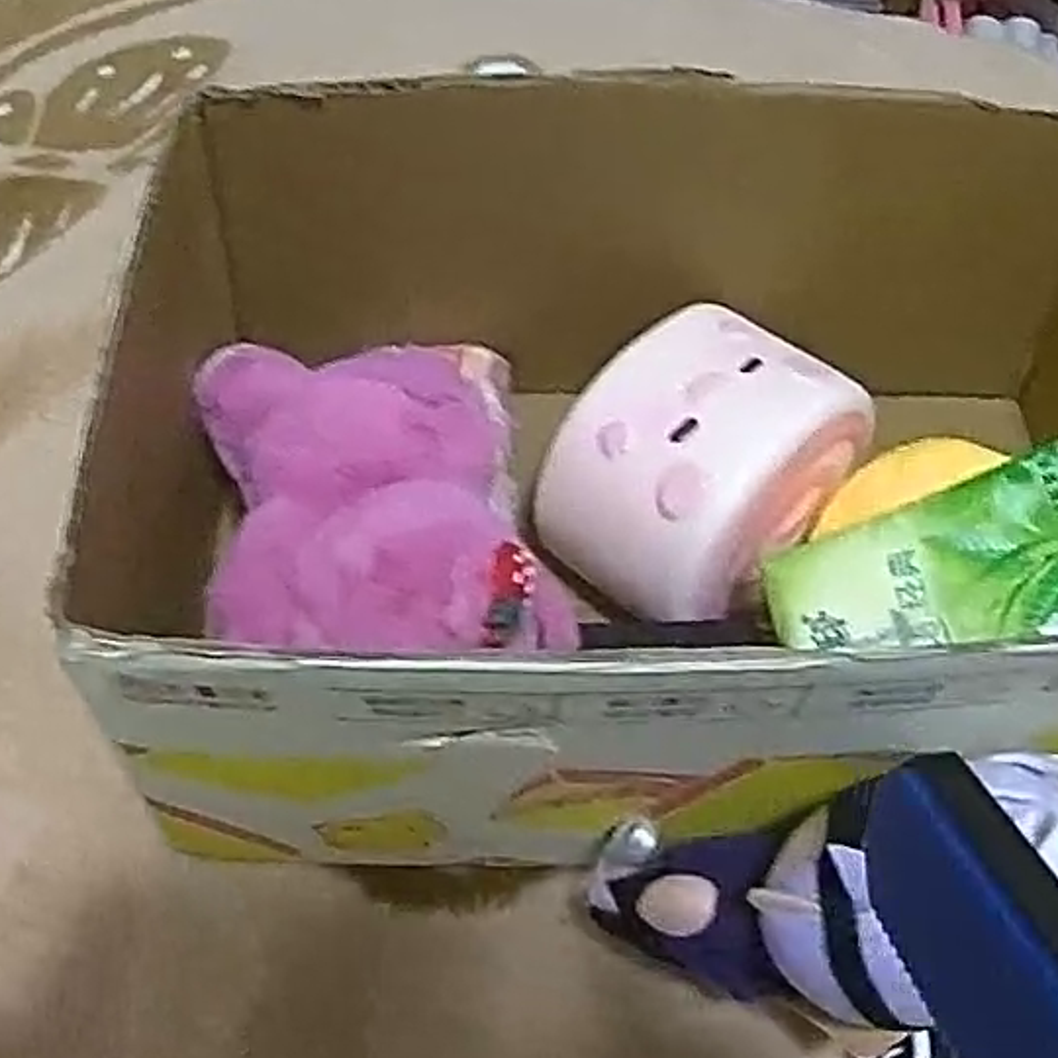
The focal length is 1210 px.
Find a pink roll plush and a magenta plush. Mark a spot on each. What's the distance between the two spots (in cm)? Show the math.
Pink roll plush: at (694, 449), depth ≈ 26.3 cm
Magenta plush: at (361, 498), depth ≈ 22.3 cm
Difference across the image ≈ 7.4 cm
Depth difference = 26.3 − 22.3 = 4.0 cm
Total distance = √(difference across the image² + depth difference²) = √(7.4² + 4.0²) = 8.4 cm
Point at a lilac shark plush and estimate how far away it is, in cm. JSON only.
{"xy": [792, 900], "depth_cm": 18.9}
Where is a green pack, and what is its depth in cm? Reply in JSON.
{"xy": [959, 557], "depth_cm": 22.0}
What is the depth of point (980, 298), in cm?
30.3
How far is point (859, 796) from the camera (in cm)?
20.2
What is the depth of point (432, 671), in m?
0.174
